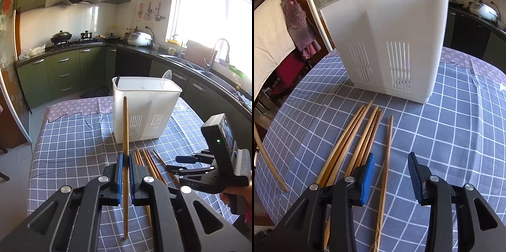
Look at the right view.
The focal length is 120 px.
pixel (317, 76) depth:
27.5 cm
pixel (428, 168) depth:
8.7 cm
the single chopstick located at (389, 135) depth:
15.3 cm
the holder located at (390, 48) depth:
10.5 cm
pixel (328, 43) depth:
86.9 cm
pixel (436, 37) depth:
7.4 cm
